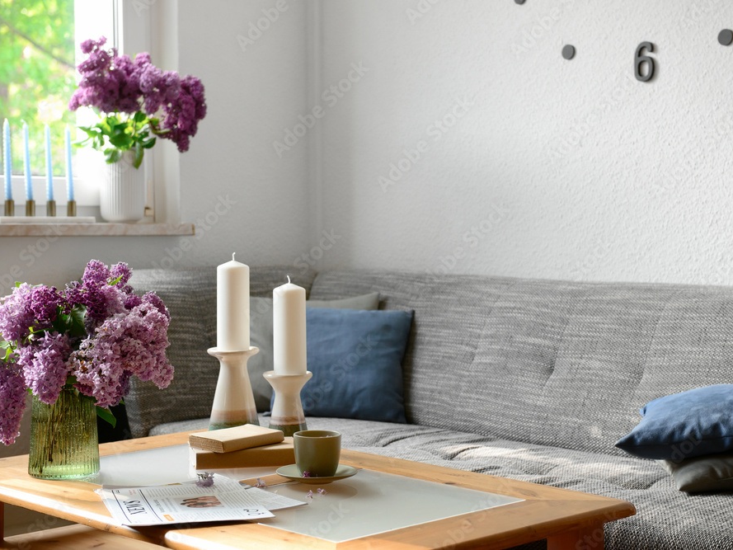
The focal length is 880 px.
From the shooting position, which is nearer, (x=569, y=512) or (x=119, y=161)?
(x=569, y=512)

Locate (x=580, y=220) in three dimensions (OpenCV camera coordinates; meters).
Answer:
(0.63, -0.16, 2.57)

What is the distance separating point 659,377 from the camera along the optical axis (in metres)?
2.04

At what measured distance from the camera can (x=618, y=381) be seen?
6.93ft

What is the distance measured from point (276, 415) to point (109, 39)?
1.88 m

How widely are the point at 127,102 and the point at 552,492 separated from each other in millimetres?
1928

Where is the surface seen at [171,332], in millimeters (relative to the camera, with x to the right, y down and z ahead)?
(-565, 168, 2546)

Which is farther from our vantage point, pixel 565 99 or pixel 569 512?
pixel 565 99

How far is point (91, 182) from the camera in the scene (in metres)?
2.95

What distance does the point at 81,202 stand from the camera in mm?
2928

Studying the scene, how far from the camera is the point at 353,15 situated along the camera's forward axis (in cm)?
323

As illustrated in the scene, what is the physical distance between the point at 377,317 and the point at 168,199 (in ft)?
3.19

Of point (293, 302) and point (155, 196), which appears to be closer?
point (293, 302)

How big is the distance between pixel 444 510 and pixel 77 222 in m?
1.93

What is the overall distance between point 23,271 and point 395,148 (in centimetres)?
130

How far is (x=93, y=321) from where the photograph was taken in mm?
1412

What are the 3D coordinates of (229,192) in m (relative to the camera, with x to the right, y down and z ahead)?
(-0.50, -0.30, 3.18)

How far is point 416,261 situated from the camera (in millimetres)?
3048

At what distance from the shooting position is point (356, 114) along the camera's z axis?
3.23 meters

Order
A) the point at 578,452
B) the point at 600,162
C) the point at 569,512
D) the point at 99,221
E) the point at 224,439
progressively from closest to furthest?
the point at 569,512 < the point at 224,439 < the point at 578,452 < the point at 600,162 < the point at 99,221

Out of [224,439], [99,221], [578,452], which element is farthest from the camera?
[99,221]

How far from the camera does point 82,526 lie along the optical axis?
1.74 m

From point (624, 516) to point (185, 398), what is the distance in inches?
60.6
